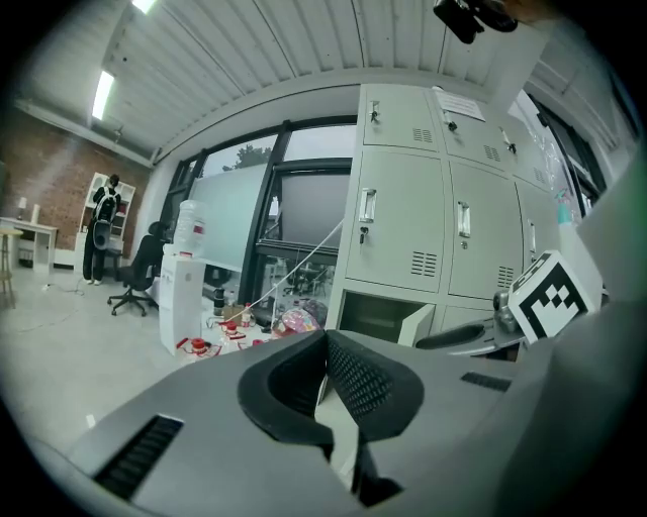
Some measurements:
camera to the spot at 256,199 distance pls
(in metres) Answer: Approximately 1.54 m
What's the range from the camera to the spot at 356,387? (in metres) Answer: Approximately 0.07 m
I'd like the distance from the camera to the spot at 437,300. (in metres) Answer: Approximately 0.35 m
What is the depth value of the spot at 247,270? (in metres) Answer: Approximately 1.33 m
